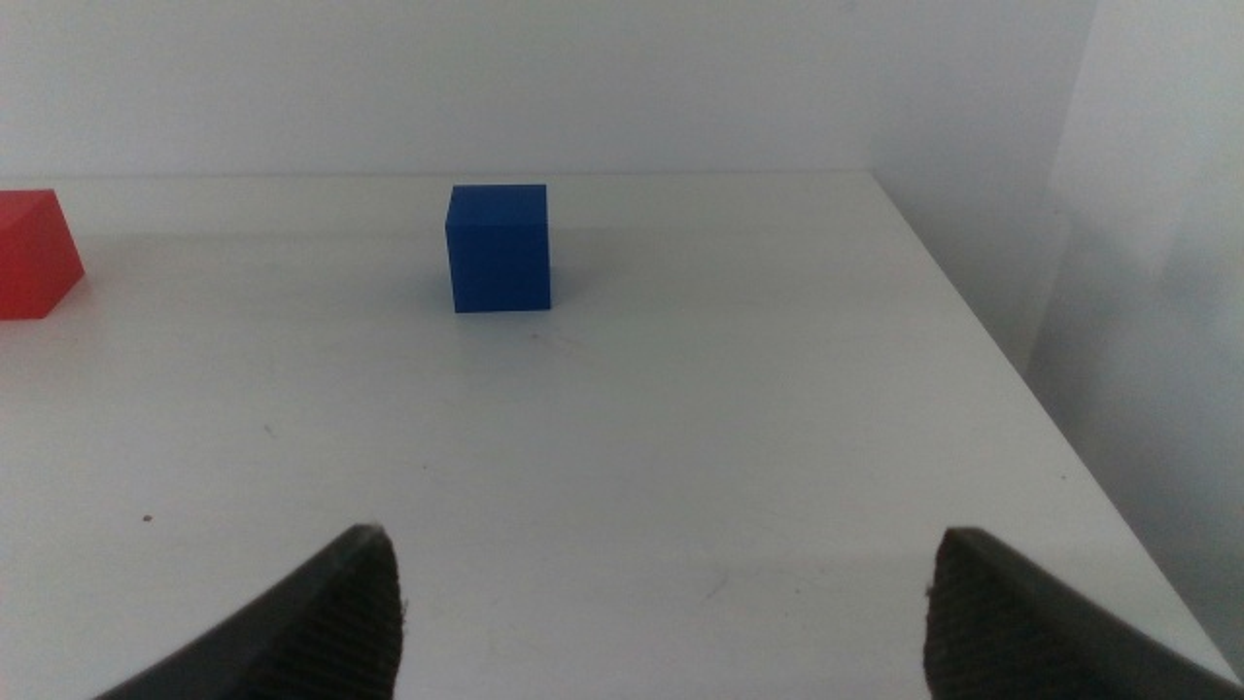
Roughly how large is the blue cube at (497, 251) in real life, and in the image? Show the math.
True span ≈ 6.7 cm
Opposite edges: (495, 186), (499, 310)
Apparent span = sqrt((499 - 495)^2 + (310 - 186)^2) = 124 px
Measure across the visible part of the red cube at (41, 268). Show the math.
True span ≈ 6.7 cm
Opposite edges: (41, 191), (41, 317)
Apparent span = 317 - 191 = 126 px
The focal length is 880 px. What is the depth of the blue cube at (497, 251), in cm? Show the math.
Depth = focal length * true span / apparent span = 880 * 6.7 / 124 = 47.5 cm
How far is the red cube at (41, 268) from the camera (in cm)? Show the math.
Depth = focal length * true span / apparent span = 880 * 6.7 / 126 = 46.8 cm
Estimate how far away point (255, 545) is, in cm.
32.6
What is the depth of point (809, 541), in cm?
32.9
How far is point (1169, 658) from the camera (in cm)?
8.3
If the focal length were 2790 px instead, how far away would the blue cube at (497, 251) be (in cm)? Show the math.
Depth = focal length * true span / apparent span = 2790 * 6.7 / 124 = 150.8 cm
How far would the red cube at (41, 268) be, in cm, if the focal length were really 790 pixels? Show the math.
Depth = focal length * true span / apparent span = 790 * 6.7 / 126 = 42.0 cm
